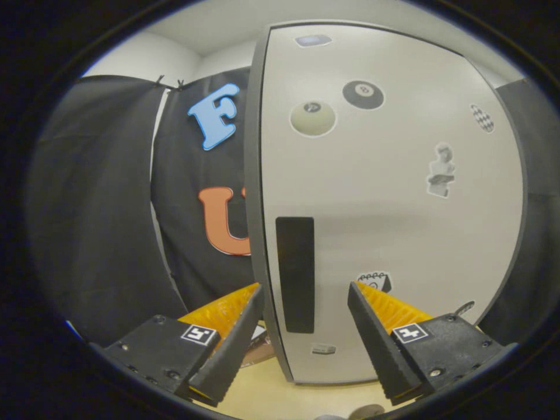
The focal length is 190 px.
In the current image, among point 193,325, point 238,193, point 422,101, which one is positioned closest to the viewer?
point 193,325

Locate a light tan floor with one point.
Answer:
[272,396]

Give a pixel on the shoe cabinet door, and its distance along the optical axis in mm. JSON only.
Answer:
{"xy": [389, 203], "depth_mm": 170}

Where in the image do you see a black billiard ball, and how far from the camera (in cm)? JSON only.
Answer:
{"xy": [363, 95], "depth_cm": 15.9}

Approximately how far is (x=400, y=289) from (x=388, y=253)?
6.5 cm

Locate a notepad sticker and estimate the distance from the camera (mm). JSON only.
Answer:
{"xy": [375, 282], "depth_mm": 183}

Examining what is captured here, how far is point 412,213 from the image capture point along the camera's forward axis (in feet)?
0.542

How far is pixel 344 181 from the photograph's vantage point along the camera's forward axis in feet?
0.585

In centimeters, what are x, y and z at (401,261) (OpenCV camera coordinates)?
(13.6, 6.8, 17.4)

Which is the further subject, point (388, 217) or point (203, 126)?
point (203, 126)

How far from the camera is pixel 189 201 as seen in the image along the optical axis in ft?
2.668

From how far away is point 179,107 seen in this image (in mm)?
820

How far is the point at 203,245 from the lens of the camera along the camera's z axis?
32.03 inches

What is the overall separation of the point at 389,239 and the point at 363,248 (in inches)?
1.27

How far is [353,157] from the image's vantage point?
0.567ft

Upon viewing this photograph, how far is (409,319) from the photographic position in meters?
0.068

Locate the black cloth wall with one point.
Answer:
(97, 203)

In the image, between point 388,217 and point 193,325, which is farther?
point 388,217

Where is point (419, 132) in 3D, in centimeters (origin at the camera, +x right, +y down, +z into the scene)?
(15.3, -10.2, 14.9)

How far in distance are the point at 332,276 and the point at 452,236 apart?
0.164 metres

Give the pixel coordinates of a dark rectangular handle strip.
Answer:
(296, 274)

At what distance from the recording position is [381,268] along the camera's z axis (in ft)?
0.589

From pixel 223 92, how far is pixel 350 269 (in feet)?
3.480
